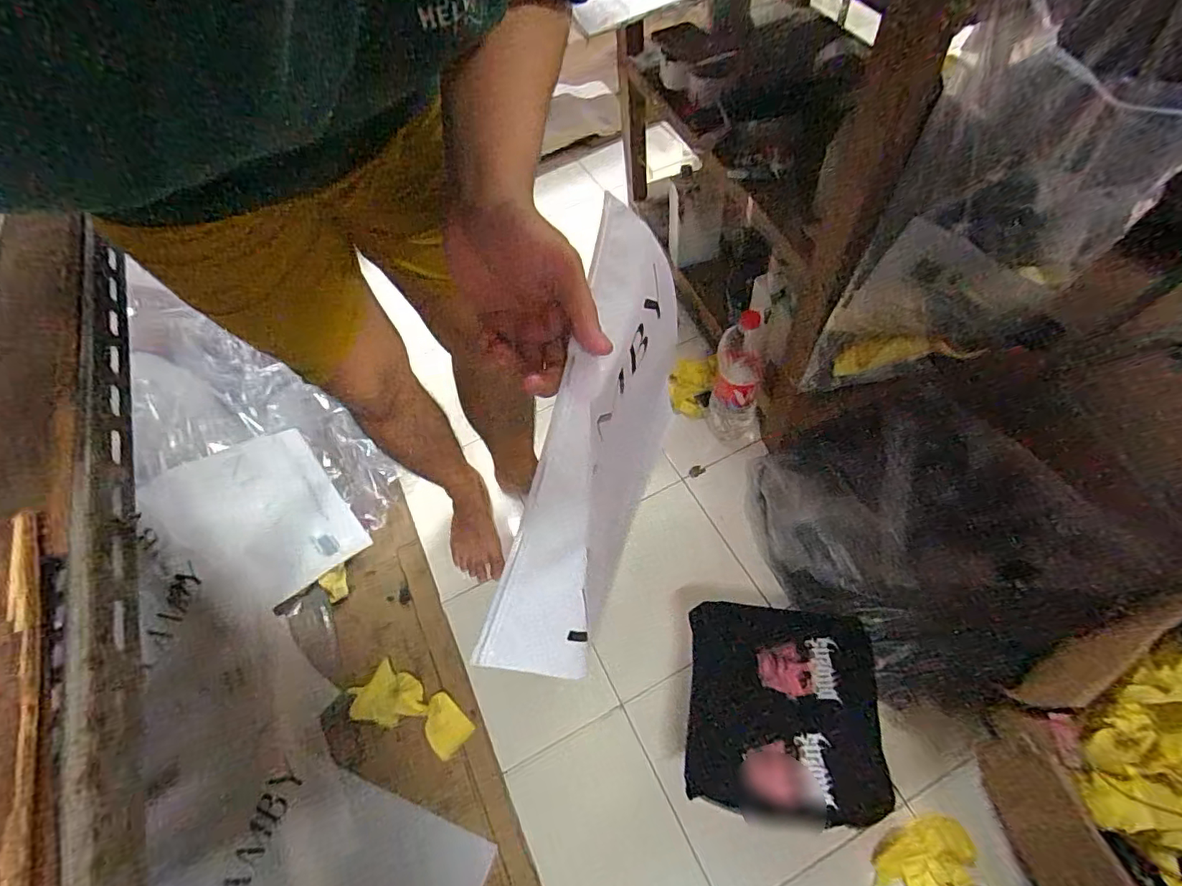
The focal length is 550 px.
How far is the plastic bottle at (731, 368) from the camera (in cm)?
102.1
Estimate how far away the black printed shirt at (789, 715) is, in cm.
71.7
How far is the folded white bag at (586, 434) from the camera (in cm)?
34.2
